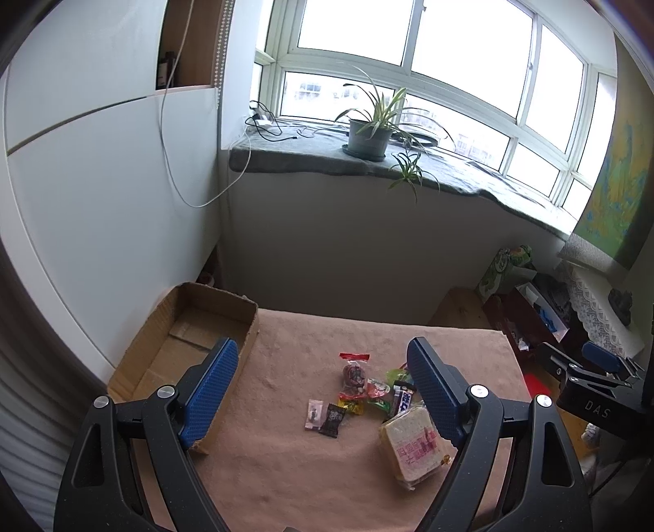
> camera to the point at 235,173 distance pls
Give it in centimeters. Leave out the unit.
69.7
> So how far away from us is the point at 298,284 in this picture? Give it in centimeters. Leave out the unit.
100.0
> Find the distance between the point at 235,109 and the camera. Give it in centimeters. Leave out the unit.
67.1
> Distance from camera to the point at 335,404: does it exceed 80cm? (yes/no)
No
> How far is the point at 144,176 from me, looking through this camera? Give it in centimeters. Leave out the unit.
34.7
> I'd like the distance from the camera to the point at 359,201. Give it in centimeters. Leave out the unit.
75.7
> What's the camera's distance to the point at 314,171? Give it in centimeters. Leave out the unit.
69.9
